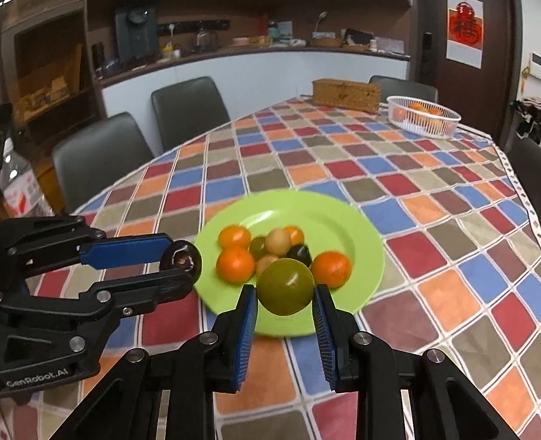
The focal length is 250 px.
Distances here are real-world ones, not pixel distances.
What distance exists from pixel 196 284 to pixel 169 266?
0.12m

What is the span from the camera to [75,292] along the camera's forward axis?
0.26 m

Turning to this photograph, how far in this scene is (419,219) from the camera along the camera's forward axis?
0.32 m

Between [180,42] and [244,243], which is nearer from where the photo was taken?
[244,243]

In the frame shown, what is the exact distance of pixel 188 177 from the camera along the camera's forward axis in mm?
473

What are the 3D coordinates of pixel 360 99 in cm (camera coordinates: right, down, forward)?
(31.7, -43.6, 78.1)

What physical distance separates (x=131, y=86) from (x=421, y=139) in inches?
43.68

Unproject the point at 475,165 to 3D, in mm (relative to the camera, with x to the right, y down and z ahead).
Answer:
(521, -142, 464)

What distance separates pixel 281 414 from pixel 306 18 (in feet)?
8.18

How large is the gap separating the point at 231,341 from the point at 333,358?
0.03 m

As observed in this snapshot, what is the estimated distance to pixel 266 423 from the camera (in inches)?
5.83

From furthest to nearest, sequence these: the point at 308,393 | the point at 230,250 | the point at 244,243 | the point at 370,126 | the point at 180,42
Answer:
the point at 180,42 → the point at 370,126 → the point at 244,243 → the point at 230,250 → the point at 308,393

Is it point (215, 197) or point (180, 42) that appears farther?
point (180, 42)

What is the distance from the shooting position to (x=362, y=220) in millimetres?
301

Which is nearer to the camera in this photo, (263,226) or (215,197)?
(263,226)

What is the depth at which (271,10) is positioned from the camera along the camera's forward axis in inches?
68.92

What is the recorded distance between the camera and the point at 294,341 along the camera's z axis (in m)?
0.21

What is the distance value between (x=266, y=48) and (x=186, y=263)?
1.77 metres

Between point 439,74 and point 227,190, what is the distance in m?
2.21

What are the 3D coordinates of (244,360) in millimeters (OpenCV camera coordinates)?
(-10, 49, 78)

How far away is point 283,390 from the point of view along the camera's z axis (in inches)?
6.70

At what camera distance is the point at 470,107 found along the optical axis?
147.2cm

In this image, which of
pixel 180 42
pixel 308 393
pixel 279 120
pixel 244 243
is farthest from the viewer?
pixel 180 42
